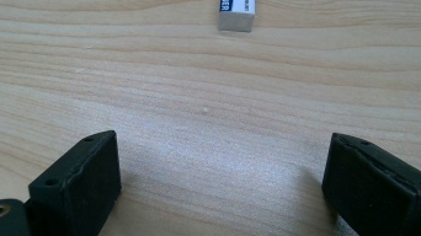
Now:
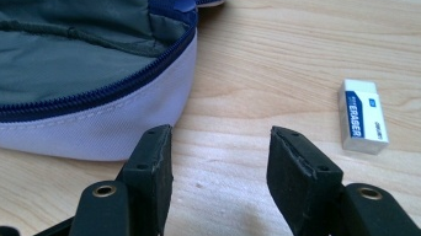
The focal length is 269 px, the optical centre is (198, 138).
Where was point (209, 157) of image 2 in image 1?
[83, 46]
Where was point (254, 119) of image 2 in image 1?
[134, 11]
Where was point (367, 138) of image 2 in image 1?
[234, 11]
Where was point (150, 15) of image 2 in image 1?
out of view
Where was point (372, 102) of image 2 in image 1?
out of view
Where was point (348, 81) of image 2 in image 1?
out of view
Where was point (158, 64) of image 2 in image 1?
out of view
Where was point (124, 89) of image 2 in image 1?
out of view
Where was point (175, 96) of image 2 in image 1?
out of view
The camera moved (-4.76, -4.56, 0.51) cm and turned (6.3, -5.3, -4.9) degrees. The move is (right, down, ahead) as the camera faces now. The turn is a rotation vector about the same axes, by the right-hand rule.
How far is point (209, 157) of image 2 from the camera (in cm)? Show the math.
Match in image 1: (83, 46)
Lens distortion: small
Without the rotation = (83, 46) rotated by (-6.3, 5.3, 4.9) degrees = (121, 73)
Disparity in x = 121 - 209 = -88 px
Pixels from centre = 121 - 198 = -77 px
Depth = (focal length * move right - pixels from centre * move ahead) / disparity = (269 * (-4.76) - (-77) * 0.51) / (-88) = (-1280.44 - (-39.27)) / (-88) = -1241.17 / (-88) = 14.1 cm
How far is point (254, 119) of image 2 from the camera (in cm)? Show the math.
Match in image 1: (134, 11)
Lens distortion: small
Without the rotation = (134, 11) rotated by (-6.3, 5.3, 4.9) degrees = (171, 44)
Disparity in x = 171 - 254 = -83 px
Pixels from centre = 171 - 198 = -27 px
Depth = (focal length * move right - pixels from centre * move ahead) / disparity = (269 * (-4.76) - (-27) * 0.51) / (-83) = (-1280.44 - (-13.77)) / (-83) = -1266.67 / (-83) = 15.3 cm
